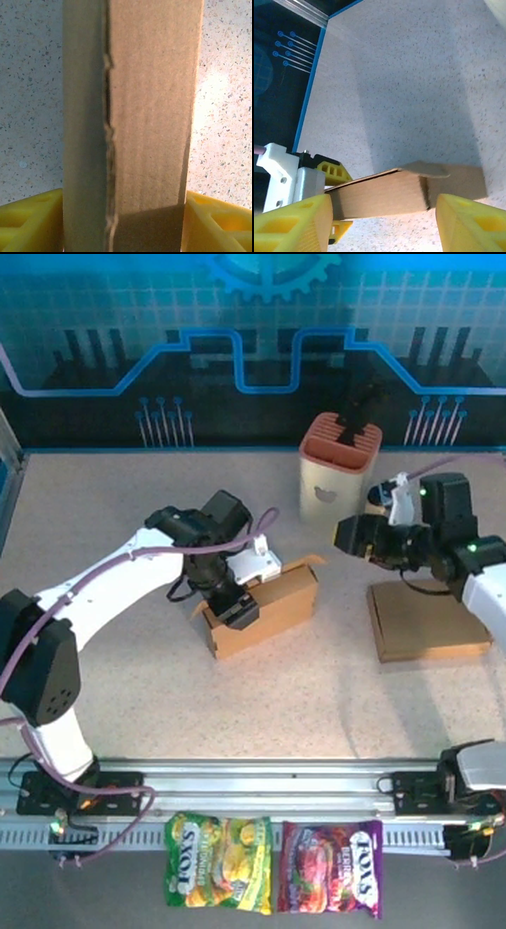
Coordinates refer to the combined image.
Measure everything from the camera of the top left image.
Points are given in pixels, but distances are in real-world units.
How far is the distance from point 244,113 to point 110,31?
0.219 meters

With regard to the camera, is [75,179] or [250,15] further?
[250,15]

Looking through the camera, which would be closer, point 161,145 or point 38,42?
point 161,145

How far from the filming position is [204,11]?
20.5cm

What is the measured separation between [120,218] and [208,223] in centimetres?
2.7

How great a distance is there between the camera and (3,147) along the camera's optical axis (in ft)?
0.631

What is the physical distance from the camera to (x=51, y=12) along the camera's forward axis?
183 mm

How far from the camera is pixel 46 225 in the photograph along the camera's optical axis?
0.220 feet

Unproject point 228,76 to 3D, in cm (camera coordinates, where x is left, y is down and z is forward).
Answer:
(-10.9, -5.3, 21.9)

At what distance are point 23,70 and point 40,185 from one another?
0.374 ft

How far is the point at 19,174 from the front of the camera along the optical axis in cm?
19.8

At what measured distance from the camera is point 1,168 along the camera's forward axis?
19.5 cm

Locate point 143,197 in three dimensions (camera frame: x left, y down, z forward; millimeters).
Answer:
(-5, 23, 66)

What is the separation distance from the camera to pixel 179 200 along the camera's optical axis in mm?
71

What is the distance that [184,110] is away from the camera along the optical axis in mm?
65

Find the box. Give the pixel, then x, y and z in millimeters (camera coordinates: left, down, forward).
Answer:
(152, 105), at (-8, -6, 62)

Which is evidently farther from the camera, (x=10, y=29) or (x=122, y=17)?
(x=10, y=29)

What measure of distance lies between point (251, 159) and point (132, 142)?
228 millimetres
